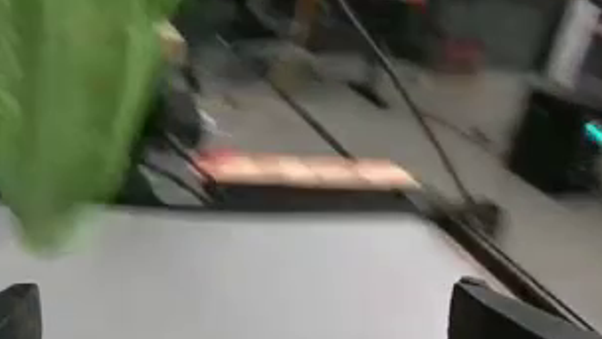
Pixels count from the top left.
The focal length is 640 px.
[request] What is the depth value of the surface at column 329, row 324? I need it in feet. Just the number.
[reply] 1.7
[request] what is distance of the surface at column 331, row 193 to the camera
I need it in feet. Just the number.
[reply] 2.5
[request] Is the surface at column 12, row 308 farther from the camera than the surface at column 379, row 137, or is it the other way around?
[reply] surface at column 379, row 137
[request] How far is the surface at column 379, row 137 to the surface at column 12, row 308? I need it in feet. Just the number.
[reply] 12.8
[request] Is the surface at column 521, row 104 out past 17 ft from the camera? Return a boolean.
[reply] false
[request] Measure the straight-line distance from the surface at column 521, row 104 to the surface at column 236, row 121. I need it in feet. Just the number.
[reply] 5.0
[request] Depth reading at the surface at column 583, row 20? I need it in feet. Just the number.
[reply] 12.8
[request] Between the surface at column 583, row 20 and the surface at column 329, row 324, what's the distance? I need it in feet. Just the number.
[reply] 12.6
